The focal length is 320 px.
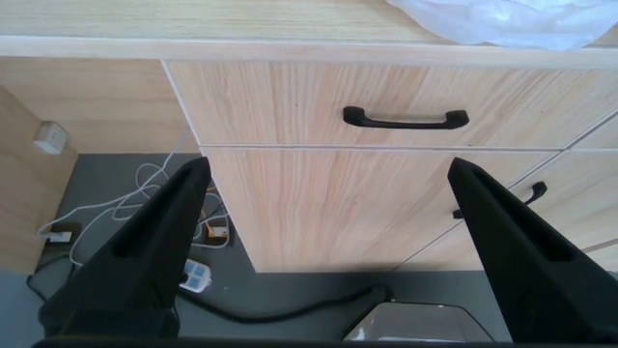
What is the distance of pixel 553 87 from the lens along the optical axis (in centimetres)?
28.2

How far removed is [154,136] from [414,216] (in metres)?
0.804

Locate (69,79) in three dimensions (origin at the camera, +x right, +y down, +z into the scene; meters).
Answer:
(-0.583, -0.235, 0.787)

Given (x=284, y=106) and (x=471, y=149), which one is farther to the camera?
(x=471, y=149)

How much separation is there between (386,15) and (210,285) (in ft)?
2.823

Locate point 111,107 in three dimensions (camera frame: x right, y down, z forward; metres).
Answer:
(-0.532, -0.185, 0.873)

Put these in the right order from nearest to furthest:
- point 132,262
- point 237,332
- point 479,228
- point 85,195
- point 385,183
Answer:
1. point 132,262
2. point 479,228
3. point 385,183
4. point 237,332
5. point 85,195

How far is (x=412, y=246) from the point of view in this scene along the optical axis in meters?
0.718

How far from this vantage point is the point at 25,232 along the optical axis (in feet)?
2.808

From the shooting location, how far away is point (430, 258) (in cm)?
81.4

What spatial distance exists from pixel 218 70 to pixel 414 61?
0.507 ft

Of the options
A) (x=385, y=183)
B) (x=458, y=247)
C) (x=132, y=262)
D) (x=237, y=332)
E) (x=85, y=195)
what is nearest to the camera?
(x=132, y=262)

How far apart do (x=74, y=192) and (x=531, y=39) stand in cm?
115.8

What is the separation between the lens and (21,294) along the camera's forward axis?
85.5cm

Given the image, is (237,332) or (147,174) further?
(147,174)

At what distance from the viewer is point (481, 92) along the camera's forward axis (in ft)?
0.938

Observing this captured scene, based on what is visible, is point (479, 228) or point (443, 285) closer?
point (479, 228)

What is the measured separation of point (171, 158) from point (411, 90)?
931 mm

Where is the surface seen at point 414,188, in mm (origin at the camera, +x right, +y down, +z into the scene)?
(152, 18, 454)

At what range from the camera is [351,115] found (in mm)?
297

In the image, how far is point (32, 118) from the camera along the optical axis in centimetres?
88.2

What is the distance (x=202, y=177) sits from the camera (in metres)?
0.121

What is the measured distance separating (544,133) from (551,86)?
82 mm
